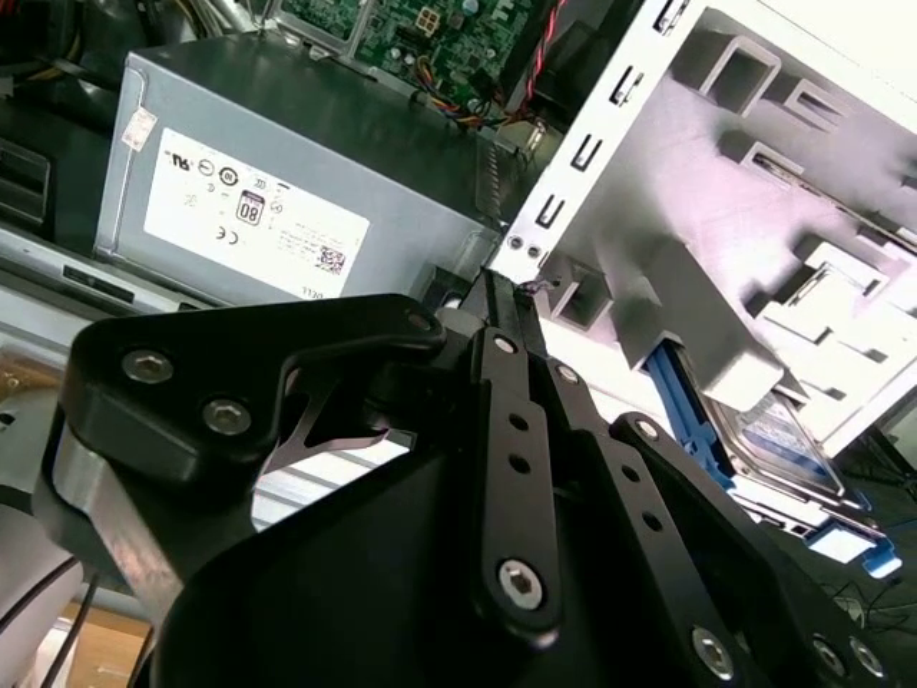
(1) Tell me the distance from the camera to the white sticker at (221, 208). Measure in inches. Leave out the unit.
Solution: 8.2
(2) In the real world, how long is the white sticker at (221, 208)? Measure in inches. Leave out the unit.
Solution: 3.0
